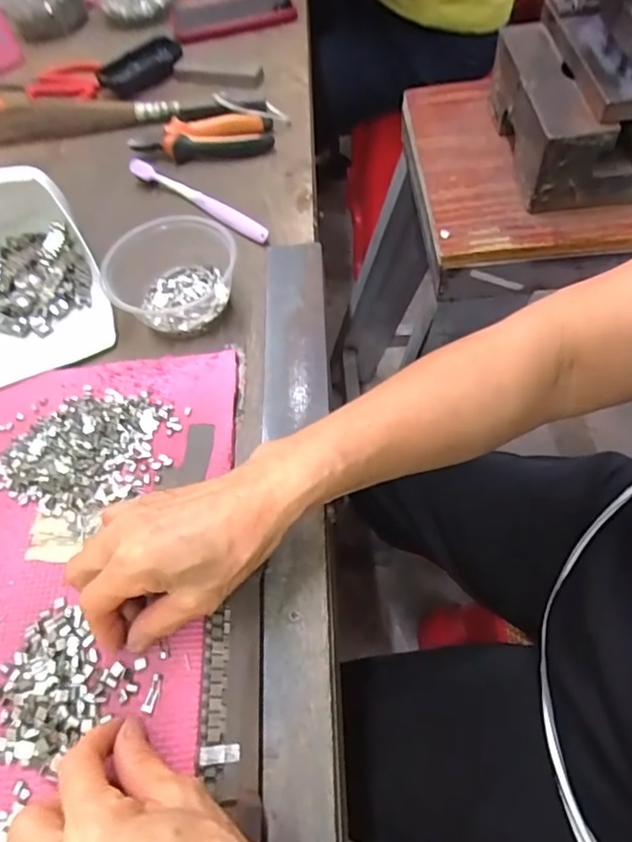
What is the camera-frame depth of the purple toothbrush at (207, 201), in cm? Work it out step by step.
Opposite edges: (130, 162), (268, 239)
Physical size across the line of sight: about 15.5 cm
Apparent size = sqrt((268 - 130)^2 + (239 - 162)^2) = 158 px
Focal length: about 540 px
Distance = focal length * physical size / apparent size = 540 * 15.5 / 158 = 53.0 cm
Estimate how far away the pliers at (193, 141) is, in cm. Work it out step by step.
Opposite edges: (129, 143), (272, 133)
Physical size across the line of sight: about 15.4 cm
Apparent size = sqrt((272 - 129)^2 + (143 - 133)^2) = 143 px
Distance = focal length * physical size / apparent size = 540 * 15.4 / 143 = 58.2 cm
